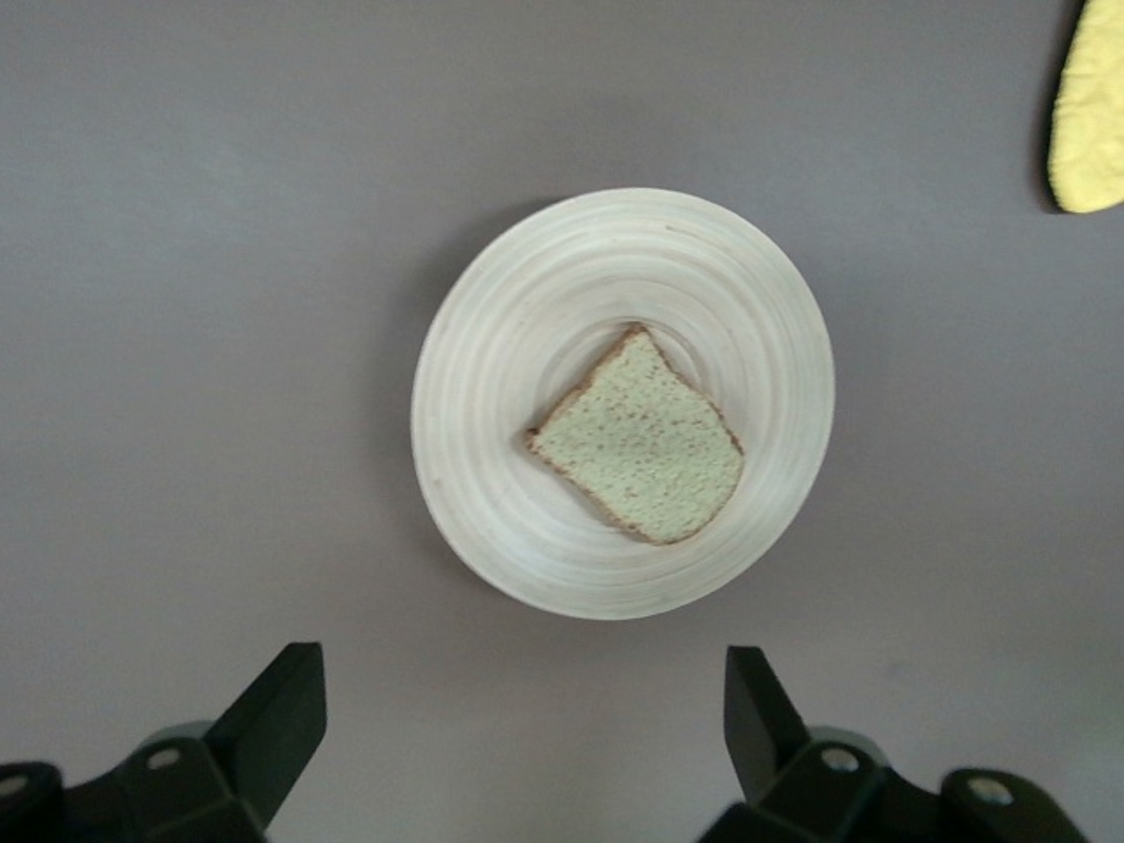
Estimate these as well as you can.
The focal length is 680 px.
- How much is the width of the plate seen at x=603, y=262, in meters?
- 0.301 meters.
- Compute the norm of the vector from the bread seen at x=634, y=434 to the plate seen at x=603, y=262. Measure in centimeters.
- 12.2 centimeters.
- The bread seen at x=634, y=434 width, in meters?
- 0.143 meters.
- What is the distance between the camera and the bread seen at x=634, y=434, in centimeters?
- 48.6 centimeters.
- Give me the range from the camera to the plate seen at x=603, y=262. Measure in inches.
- 17.9 inches.
